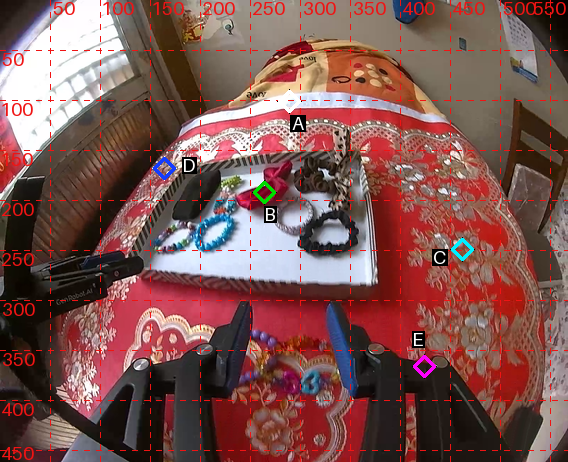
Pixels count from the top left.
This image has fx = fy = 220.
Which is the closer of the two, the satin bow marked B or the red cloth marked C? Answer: the red cloth
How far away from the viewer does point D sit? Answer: around 0.491 m
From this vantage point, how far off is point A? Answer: around 0.411 m
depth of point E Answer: around 0.065 m
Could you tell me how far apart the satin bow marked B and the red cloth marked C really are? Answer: around 0.279 m
